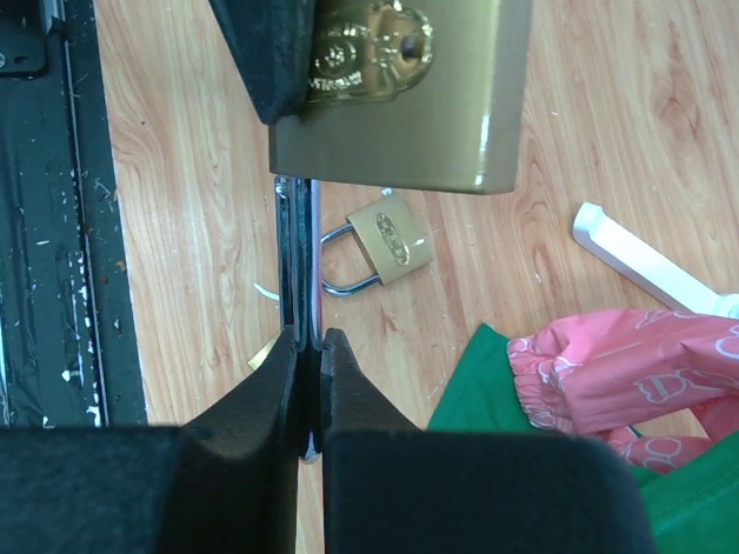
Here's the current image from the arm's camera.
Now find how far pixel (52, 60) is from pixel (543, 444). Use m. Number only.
0.490
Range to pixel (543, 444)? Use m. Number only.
0.034
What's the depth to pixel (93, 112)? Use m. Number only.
0.401
